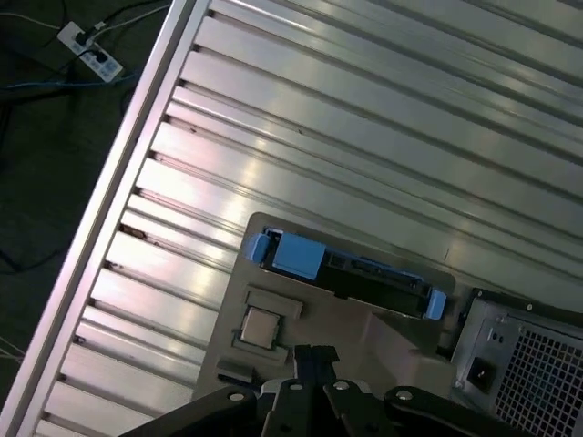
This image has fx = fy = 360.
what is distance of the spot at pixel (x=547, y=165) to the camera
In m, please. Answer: 0.37
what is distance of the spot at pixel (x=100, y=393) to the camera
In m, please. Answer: 0.36
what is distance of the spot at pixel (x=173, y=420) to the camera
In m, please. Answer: 0.10
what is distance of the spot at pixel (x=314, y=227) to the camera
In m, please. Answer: 0.37
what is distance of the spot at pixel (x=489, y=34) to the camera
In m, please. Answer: 0.38
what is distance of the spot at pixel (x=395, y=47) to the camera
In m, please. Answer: 0.38
